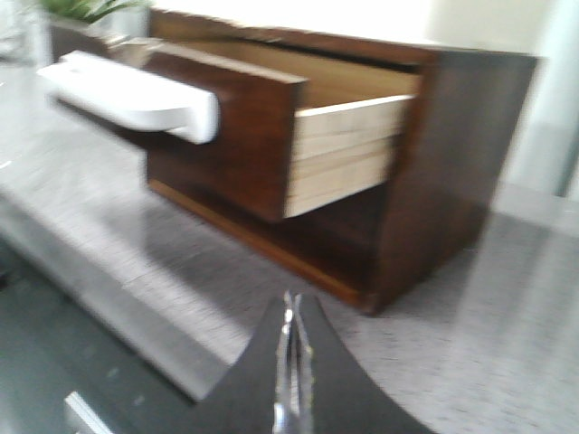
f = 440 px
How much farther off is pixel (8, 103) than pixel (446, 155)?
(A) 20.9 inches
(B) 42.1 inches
A
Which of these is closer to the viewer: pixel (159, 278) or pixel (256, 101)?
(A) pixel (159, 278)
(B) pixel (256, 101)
B
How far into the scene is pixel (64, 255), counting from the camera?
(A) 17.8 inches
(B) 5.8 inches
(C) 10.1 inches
A
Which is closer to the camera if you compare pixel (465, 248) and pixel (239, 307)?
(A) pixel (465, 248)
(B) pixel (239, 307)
B
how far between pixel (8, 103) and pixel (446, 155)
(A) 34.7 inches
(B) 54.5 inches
A
